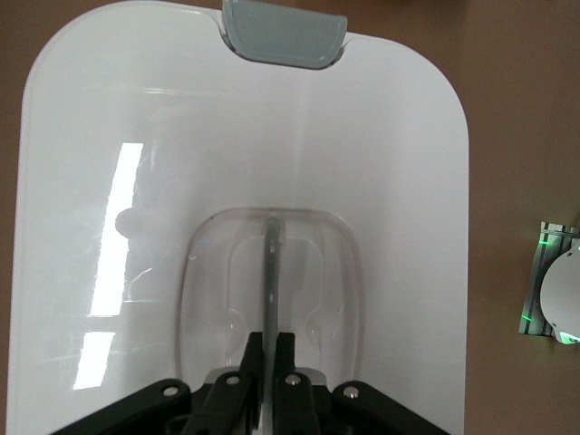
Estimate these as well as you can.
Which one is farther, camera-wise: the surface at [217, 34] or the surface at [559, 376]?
The surface at [559, 376].
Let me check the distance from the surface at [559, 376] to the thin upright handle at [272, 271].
0.710 meters.
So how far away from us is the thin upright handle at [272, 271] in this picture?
0.169 meters.
